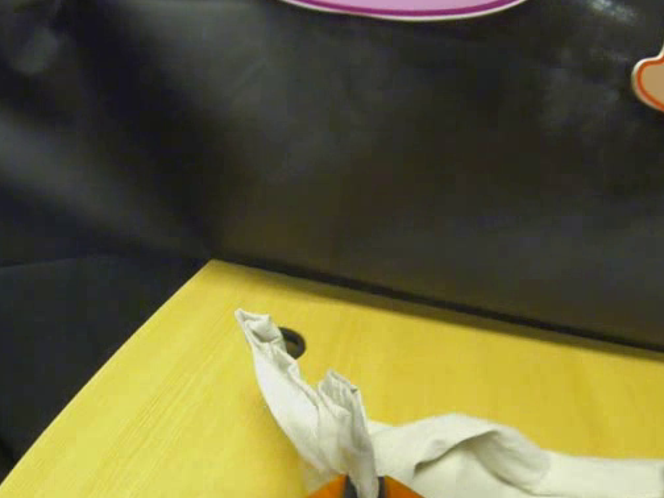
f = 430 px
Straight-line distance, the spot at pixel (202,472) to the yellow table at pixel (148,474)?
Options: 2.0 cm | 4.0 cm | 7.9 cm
4.0 cm
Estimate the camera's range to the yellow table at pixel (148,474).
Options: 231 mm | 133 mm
231 mm
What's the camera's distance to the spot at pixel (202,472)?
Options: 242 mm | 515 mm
242 mm
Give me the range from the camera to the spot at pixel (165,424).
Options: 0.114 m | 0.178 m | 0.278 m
0.278 m
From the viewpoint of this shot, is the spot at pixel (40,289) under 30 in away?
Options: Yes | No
Yes
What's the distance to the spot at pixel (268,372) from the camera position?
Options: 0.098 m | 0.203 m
0.203 m
